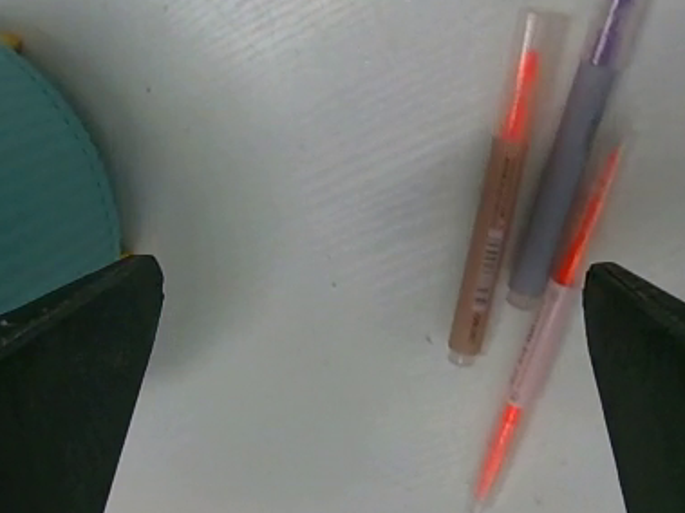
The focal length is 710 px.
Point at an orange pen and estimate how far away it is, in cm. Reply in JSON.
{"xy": [535, 24], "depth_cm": 20.6}
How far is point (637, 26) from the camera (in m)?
0.199
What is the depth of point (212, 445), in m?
0.289
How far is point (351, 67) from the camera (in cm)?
22.4
